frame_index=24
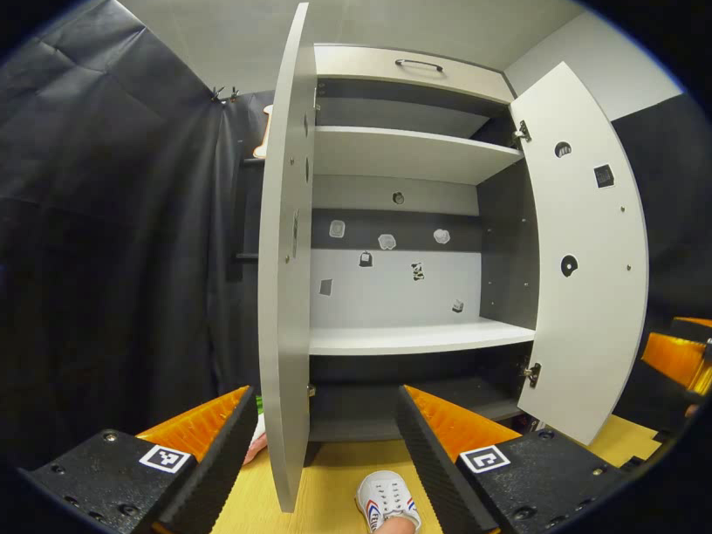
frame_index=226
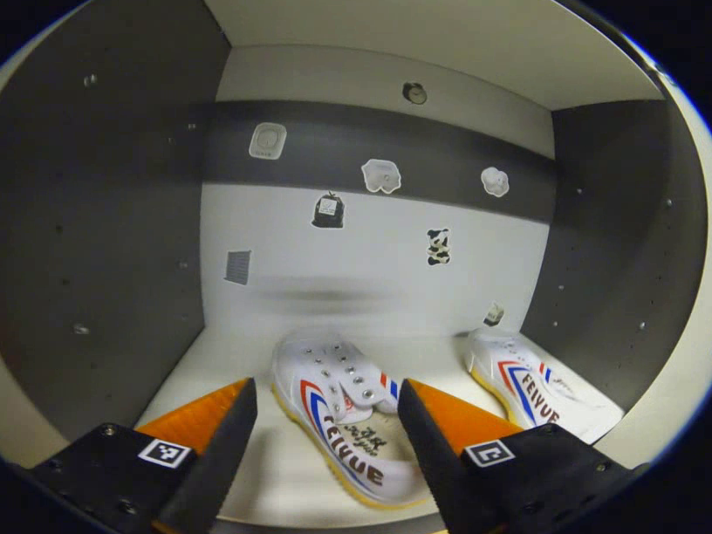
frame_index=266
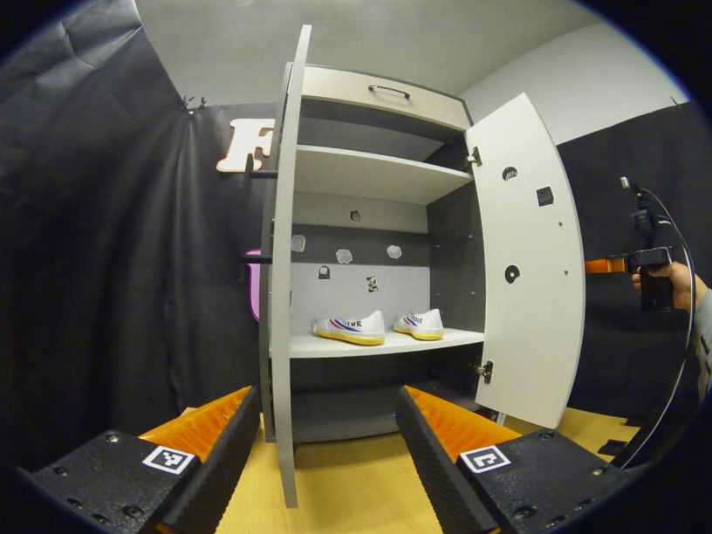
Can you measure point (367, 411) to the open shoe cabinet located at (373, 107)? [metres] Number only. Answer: 0.813
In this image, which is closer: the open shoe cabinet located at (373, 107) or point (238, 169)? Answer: open shoe cabinet located at (373, 107)
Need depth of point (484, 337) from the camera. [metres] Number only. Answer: 0.577
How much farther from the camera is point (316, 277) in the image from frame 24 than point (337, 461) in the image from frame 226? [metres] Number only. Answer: 0.577
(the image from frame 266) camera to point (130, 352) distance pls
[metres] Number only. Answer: 0.580
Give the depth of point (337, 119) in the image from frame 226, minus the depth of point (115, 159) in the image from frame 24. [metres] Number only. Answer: -0.152
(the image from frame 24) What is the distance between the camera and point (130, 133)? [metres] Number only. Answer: 0.450
